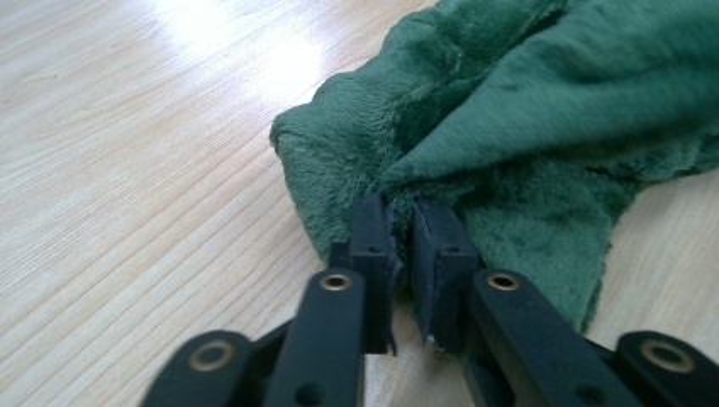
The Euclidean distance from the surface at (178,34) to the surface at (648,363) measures 290 mm.
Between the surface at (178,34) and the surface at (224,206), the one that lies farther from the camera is the surface at (178,34).
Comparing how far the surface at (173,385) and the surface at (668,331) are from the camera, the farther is the surface at (668,331).
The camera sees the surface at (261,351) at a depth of 61 mm.
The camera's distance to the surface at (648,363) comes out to 52 mm.
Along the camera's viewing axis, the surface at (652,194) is 145 mm out.
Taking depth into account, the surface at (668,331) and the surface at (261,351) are 129 mm apart.
